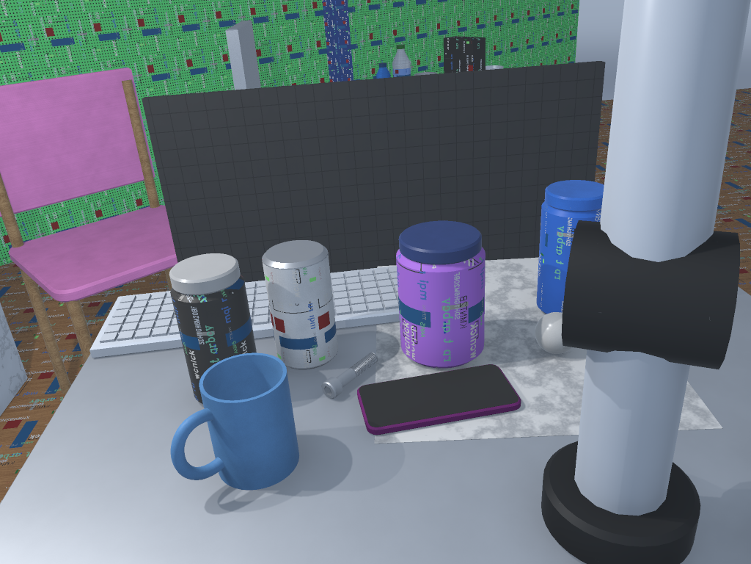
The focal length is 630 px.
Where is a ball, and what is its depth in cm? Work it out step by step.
Pixel: (551, 333)
Edges: (545, 314), (556, 353)
Apparent size = sqrt((556 - 545)^2 + (353 - 314)^2) = 41 px
Physical size ≈ 4.0 cm
Distance = focal length * physical size / apparent size = 630 * 4.0 / 41 = 61.5 cm
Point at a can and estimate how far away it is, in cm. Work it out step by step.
Pixel: (301, 303)
Edges: (292, 241), (312, 368)
Apparent size = sqrt((312 - 292)^2 + (368 - 241)^2) = 129 px
Physical size ≈ 13.2 cm
Distance = focal length * physical size / apparent size = 630 * 13.2 / 129 = 64.5 cm
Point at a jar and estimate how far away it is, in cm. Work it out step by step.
Pixel: (210, 312)
Edges: (179, 334), (250, 317)
Apparent size = sqrt((250 - 179)^2 + (334 - 317)^2) = 73 px
Physical size ≈ 6.5 cm
Distance = focal length * physical size / apparent size = 630 * 6.5 / 73 = 56.1 cm
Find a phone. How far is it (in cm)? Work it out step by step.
Pixel: (436, 399)
Edges: (362, 411), (511, 386)
Apparent size = sqrt((511 - 362)^2 + (411 - 386)^2) = 151 px
Physical size ≈ 14.3 cm
Distance = focal length * physical size / apparent size = 630 * 14.3 / 151 = 59.7 cm
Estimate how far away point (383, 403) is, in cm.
58.2
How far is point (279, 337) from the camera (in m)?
0.65
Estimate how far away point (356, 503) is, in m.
0.49
